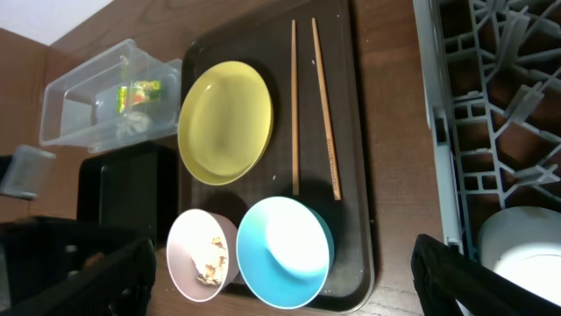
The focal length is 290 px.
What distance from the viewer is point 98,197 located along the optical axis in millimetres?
612

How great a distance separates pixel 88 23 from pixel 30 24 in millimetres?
195

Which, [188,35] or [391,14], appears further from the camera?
[188,35]

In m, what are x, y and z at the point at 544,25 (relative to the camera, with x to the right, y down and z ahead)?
(0.223, -0.109, 0.236)

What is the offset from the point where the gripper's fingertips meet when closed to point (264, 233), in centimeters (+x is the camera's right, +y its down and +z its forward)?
(-1.7, 6.4, 26.9)

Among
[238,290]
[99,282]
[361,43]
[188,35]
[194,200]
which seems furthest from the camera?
[188,35]

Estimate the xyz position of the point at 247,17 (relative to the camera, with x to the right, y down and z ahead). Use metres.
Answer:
(-0.046, -0.212, 0.431)

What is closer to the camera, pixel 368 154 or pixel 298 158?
pixel 368 154

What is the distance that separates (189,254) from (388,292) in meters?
0.281

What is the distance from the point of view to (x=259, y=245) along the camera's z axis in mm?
360

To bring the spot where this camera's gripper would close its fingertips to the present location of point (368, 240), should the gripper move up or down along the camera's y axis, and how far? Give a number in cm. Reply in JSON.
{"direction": "down", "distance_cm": 5.4}

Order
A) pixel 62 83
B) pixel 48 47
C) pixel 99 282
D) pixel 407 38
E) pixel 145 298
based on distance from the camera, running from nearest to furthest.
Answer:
pixel 99 282 < pixel 145 298 < pixel 407 38 < pixel 62 83 < pixel 48 47

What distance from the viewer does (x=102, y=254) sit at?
0.266 m

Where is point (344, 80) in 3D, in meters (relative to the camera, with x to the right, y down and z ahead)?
(0.080, -0.092, 0.343)

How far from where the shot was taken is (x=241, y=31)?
443 millimetres

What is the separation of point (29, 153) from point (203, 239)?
0.804 ft

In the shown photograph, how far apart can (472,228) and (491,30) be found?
18.4cm

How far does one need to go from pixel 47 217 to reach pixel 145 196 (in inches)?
11.16

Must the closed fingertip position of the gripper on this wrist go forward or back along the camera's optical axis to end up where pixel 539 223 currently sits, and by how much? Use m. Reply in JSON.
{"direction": "forward", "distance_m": 0.097}

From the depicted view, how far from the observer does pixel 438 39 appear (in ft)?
0.729

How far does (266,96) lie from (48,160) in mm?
246

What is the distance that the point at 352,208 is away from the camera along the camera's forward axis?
1.049 feet

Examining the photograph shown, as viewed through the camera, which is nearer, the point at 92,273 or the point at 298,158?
the point at 92,273

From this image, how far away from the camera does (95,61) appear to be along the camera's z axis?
1.638 feet

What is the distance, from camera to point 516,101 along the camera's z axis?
0.658ft

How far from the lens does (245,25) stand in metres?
0.437

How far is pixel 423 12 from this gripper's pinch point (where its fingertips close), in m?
0.215
